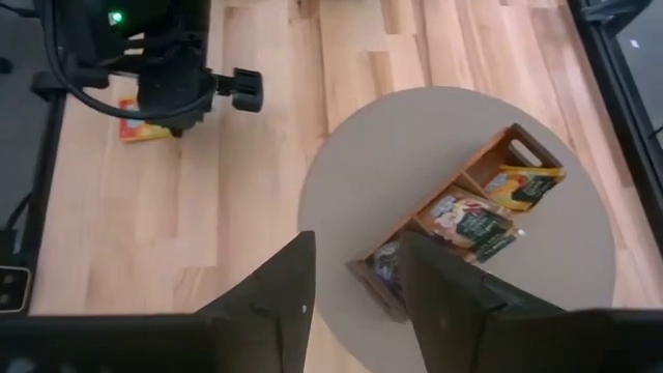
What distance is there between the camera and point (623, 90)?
0.454 metres

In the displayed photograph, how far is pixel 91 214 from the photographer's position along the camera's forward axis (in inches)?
15.09

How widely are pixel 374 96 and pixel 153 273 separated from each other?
13.47 inches

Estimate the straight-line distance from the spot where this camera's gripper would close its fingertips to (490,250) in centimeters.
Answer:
26.3

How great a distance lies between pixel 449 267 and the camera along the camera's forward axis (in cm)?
7.8

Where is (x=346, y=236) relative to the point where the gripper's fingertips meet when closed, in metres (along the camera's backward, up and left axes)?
(-0.280, -0.037, -0.011)

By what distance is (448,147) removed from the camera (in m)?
0.430

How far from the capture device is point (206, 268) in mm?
372

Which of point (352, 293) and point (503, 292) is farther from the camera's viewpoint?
point (352, 293)

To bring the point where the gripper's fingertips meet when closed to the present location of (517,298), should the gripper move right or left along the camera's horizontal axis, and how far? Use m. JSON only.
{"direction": "right", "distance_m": 0.026}

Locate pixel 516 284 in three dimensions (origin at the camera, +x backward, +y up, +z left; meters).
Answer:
(-0.382, -0.110, -0.216)

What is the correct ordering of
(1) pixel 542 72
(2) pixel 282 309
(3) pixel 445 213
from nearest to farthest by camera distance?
(2) pixel 282 309, (3) pixel 445 213, (1) pixel 542 72

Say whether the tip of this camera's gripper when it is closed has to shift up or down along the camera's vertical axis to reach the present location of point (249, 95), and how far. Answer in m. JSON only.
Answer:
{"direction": "up", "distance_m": 0.122}

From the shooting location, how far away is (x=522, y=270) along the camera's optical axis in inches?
15.24

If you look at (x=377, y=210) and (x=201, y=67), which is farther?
(x=377, y=210)

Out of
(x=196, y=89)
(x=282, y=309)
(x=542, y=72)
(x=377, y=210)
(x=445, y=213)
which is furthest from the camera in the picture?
(x=542, y=72)

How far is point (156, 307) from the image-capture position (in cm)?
35.7

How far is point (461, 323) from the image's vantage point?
6.8cm

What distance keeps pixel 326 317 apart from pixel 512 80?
0.404 metres

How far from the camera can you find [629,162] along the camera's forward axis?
435mm

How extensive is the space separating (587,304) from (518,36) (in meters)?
0.374

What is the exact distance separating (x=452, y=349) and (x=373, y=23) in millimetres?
498

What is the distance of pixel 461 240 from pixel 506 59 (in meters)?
0.304

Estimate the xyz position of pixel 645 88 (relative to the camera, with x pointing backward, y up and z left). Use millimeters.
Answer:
(-462, 139, -441)

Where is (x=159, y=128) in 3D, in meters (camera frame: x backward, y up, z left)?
(-0.418, 0.075, 0.211)

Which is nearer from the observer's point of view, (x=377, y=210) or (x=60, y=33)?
(x=60, y=33)

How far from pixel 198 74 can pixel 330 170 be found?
18.1cm
